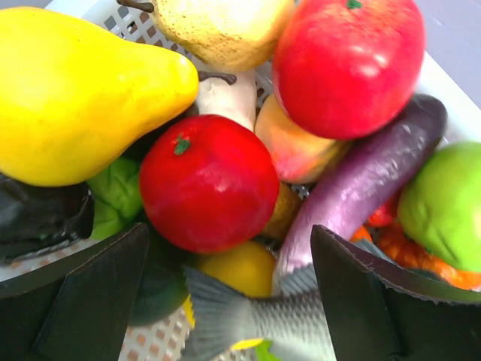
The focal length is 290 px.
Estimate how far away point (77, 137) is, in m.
0.105
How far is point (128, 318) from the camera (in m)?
0.123
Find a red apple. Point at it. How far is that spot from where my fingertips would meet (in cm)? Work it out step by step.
Where the fingertips would meet: at (229, 231), depth ≈ 14.8 cm
Red apple: at (346, 64), depth ≈ 13.1 cm
Ahead = object depth - fingertip depth = 13.1 - 14.8 = -1.7 cm
Right of the fingertips ≈ 5.4 cm
Down from the fingertips ≈ -7.8 cm
Total distance = √(ahead² + right² + down²) = √((-1.7)² + 5.4² + (-7.8)²) = 9.6 cm
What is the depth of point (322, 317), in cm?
16.3
